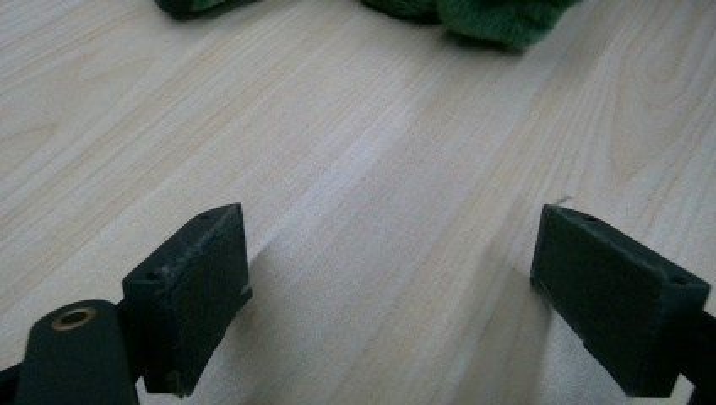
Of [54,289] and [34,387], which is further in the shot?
[54,289]

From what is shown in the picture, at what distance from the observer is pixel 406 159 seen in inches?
4.82

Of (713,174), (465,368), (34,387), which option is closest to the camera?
(34,387)

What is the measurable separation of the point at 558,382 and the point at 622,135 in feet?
0.29

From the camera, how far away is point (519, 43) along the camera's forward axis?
5.32 inches

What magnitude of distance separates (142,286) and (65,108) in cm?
11.9

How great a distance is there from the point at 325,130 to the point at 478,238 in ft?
0.20

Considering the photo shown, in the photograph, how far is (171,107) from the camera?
0.13m

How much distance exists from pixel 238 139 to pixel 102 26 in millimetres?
90

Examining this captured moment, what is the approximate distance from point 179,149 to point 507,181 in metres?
0.11

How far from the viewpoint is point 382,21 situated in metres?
0.16

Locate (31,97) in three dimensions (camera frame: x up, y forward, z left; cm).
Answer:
(4.0, 13.6, 12.2)

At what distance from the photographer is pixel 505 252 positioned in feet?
0.35

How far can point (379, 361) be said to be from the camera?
0.09 metres

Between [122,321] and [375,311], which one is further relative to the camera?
[375,311]

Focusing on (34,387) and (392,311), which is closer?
(34,387)

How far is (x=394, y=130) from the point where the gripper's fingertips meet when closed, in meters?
0.04

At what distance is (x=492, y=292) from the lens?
10.2cm

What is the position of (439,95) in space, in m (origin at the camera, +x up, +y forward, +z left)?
(0.040, 0.136, -0.030)

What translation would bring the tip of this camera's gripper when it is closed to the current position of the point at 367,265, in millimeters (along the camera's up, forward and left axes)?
(-11, -8, 7)

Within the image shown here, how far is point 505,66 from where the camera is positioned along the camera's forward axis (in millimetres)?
143

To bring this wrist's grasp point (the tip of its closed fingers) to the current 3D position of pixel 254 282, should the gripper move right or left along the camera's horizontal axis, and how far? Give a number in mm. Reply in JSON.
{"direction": "left", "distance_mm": 39}

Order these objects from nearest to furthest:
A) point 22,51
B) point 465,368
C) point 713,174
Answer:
point 465,368, point 713,174, point 22,51

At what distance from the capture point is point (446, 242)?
0.11 metres

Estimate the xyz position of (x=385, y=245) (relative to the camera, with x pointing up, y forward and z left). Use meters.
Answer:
(-0.013, 0.108, -0.008)

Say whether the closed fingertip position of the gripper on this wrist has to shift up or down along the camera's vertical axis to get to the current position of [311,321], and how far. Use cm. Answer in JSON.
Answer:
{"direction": "down", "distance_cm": 2.4}

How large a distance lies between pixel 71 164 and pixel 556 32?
19.1 centimetres
